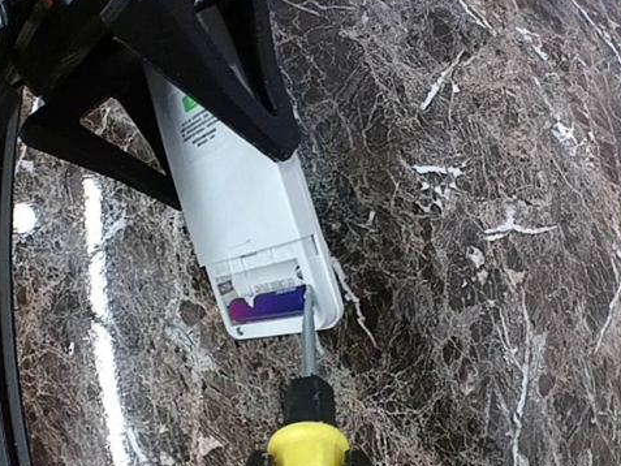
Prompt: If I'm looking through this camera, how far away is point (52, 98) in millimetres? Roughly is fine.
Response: It's 150 millimetres away.

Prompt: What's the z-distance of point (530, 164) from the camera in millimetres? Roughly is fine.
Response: About 336 millimetres.

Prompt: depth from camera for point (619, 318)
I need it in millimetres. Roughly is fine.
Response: About 309 millimetres from the camera.

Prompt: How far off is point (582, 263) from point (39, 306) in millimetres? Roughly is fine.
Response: Just about 409 millimetres.

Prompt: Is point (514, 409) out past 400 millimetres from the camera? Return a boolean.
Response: false

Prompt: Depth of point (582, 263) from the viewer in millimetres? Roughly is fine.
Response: 317 millimetres.

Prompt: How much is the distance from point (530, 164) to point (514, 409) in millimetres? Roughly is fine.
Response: I get 194 millimetres.

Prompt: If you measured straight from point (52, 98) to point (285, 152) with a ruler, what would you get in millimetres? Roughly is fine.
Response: Roughly 97 millimetres.

